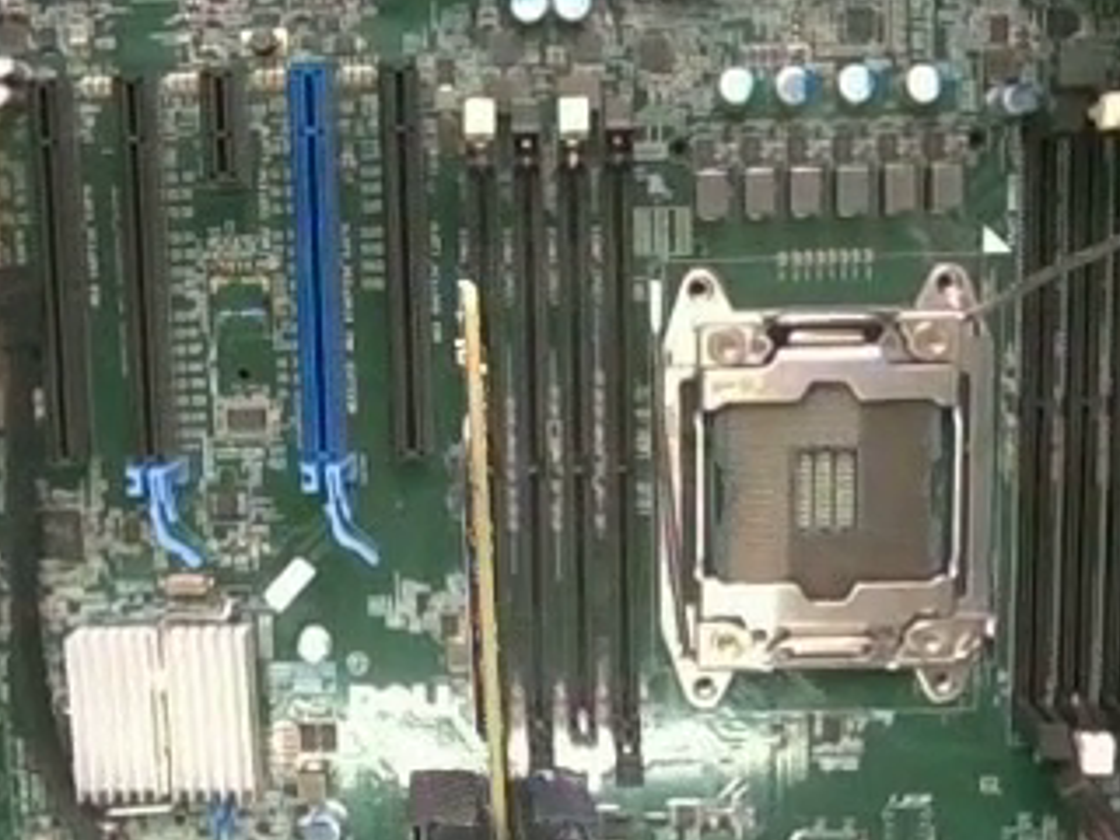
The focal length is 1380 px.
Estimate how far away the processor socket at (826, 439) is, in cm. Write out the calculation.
Real size ≈ 8.3 cm
Endpoints: (826, 309), (826, 666)
Size in the image = 666 − 309 = 357 px
Distance from the camera = focal length × real size ÷ size in the image = 1380 × 8.3 ÷ 357 = 32.1 cm
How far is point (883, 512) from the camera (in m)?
0.320
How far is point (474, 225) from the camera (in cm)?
31.9
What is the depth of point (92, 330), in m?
0.329
